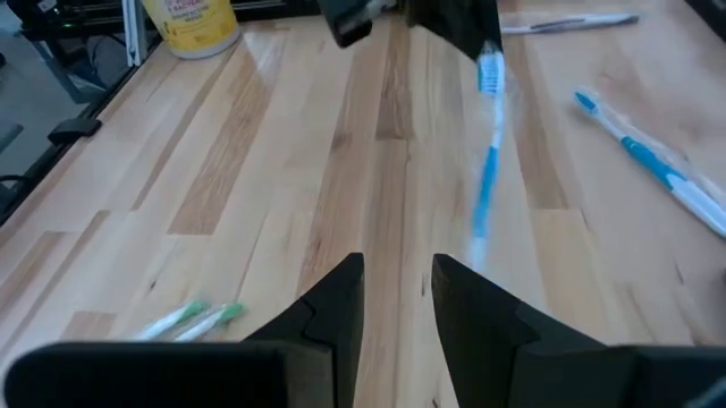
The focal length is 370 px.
How far does the camera sit from the spot at pixel (x=40, y=247)? Measure in centimeters.
Answer: Approximately 33.7 cm
Range to the spot at pixel (x=587, y=153)? Measure in centimeters.
Answer: Approximately 31.7 cm
The spot at pixel (x=117, y=36) is how far from the camera? Measure in centimeters.
Answer: Approximately 61.6 cm
Depth check: is the spot at pixel (x=78, y=217) in front of the spot at pixel (x=634, y=179) from the camera's point of view?
Answer: No
